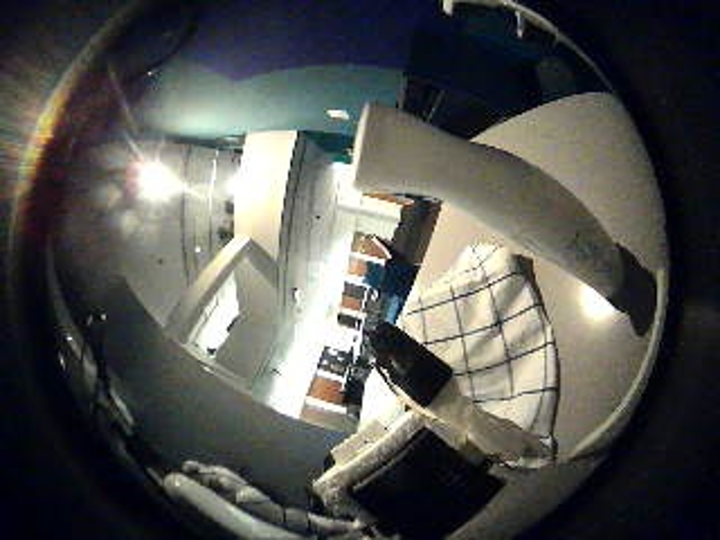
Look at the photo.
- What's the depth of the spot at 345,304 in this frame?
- approximately 6.1 m
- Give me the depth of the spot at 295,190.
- approximately 3.7 m
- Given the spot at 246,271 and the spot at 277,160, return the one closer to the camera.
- the spot at 277,160
